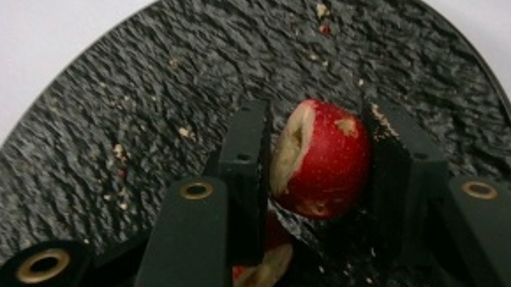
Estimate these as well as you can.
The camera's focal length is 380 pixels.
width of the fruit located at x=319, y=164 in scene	0.02 m.
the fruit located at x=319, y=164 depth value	0.09 m.
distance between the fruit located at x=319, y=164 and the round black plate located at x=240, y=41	0.10 m.
